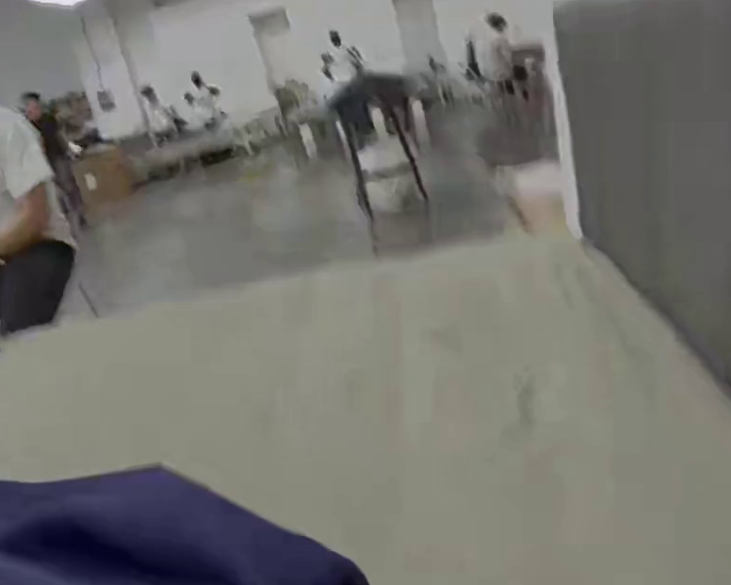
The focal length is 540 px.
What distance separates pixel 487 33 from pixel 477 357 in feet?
21.59

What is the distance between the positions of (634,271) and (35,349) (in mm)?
1034

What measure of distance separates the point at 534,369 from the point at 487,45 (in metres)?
6.54

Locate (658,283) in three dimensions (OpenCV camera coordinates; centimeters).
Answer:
(35.1, -2.0, 58.7)

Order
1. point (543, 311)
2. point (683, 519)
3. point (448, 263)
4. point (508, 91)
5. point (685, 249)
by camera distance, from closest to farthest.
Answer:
point (683, 519) < point (685, 249) < point (543, 311) < point (448, 263) < point (508, 91)

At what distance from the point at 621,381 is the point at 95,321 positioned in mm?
919

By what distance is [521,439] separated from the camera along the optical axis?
0.45 meters

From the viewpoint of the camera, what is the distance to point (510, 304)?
685mm

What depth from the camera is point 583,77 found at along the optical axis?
687 mm

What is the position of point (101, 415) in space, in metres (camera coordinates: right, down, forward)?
(-0.341, 0.154, 0.622)

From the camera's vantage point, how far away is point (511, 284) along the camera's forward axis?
0.74 m

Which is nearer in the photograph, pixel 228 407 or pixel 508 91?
pixel 228 407

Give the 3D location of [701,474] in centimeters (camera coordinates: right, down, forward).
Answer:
(27.7, 13.6, 36.6)

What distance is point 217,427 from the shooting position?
554 millimetres

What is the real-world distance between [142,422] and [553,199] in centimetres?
252.7

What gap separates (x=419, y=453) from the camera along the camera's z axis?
0.46m

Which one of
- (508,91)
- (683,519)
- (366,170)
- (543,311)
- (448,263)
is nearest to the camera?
(683,519)

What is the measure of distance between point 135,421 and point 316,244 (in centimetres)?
229.0

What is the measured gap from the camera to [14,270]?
1.20 meters

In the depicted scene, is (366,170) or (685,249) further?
(366,170)

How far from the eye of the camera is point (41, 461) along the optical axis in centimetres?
54.5

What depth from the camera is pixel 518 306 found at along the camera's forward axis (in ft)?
2.21

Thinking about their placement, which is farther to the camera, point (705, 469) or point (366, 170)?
point (366, 170)
